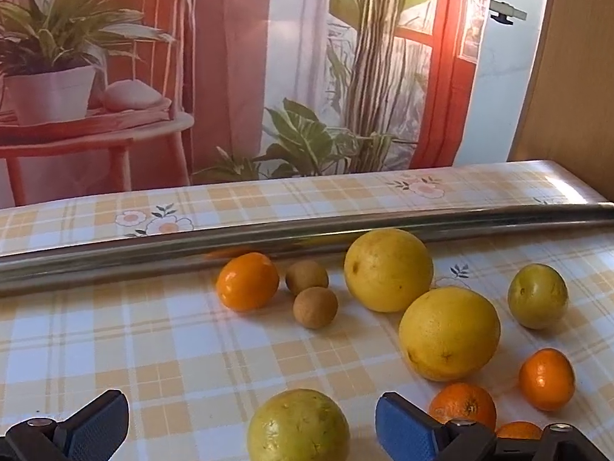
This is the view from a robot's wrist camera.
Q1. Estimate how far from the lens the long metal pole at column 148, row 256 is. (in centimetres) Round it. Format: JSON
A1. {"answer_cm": 30}

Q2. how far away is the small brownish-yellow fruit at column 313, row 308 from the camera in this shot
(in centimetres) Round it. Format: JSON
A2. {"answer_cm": 27}

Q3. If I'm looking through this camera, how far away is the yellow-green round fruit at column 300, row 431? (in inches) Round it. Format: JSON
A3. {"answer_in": 7}

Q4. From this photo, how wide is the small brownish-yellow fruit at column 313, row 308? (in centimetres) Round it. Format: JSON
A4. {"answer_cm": 3}

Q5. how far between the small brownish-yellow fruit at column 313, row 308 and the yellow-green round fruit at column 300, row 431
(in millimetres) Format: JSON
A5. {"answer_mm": 104}

